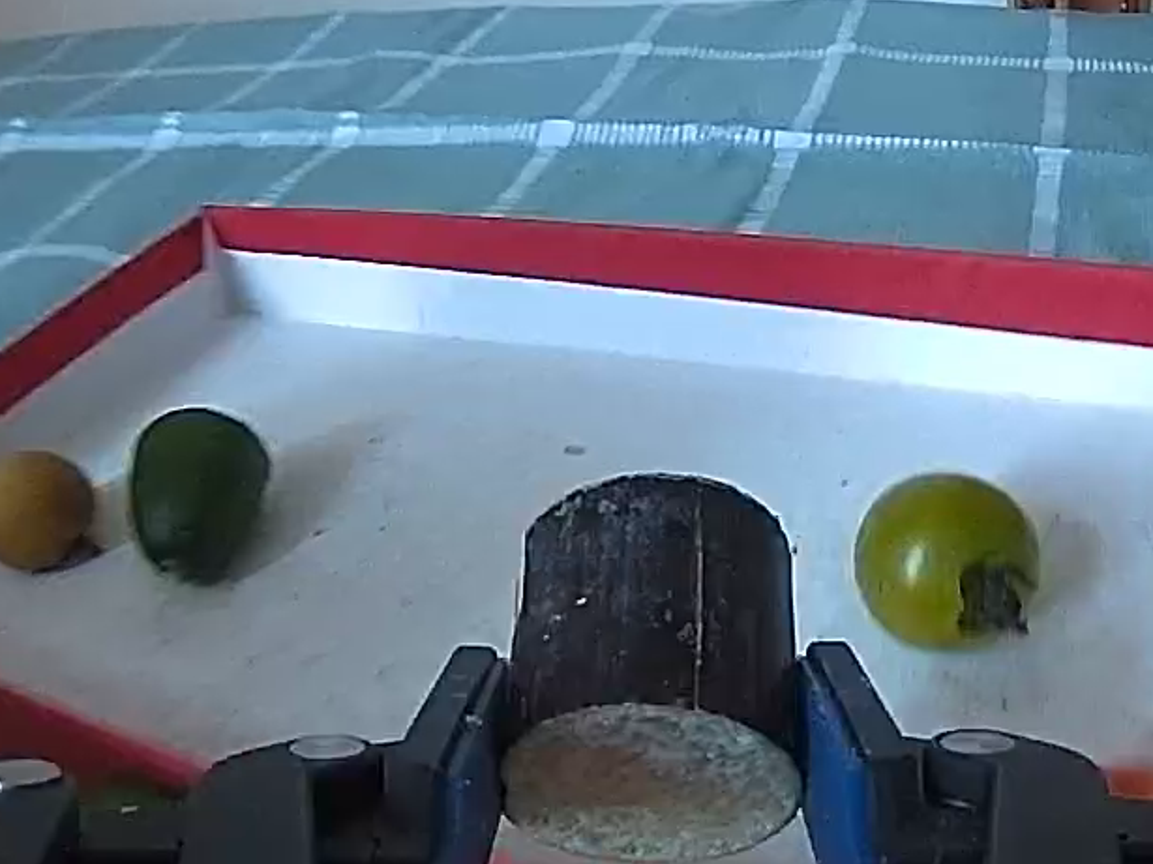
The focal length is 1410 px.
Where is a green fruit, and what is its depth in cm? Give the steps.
Location: (947, 550)
Edge pixels: (853, 560), (1035, 560)
Span in the image = 1035 - 853 = 182 px
Actual span ~ 3.3 cm
Depth = focal length * actual span / span in the image = 1410 * 3.3 / 182 = 25.6 cm
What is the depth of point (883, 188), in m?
0.451
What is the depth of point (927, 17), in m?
0.600
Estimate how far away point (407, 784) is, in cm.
9.8
